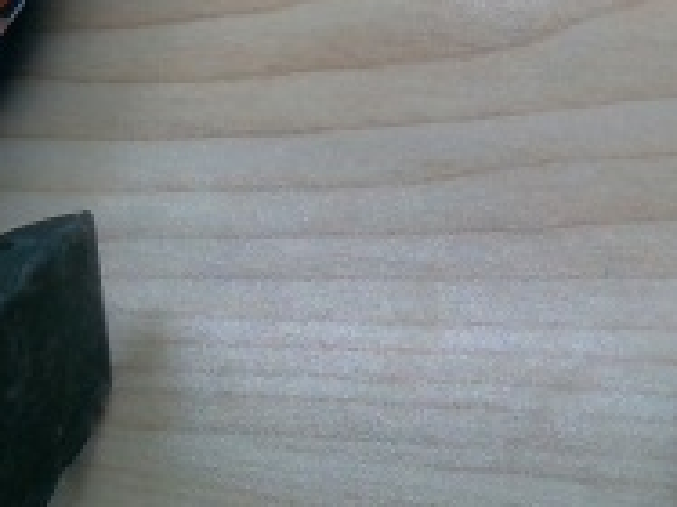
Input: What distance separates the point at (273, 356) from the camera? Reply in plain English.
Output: It's 10.4 cm away.
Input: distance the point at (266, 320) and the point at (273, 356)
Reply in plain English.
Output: It's about 0.5 cm.
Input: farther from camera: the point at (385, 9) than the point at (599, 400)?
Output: Yes.
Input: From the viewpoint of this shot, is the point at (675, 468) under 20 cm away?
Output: Yes.
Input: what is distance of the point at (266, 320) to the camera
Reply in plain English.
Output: Depth: 10.7 cm.
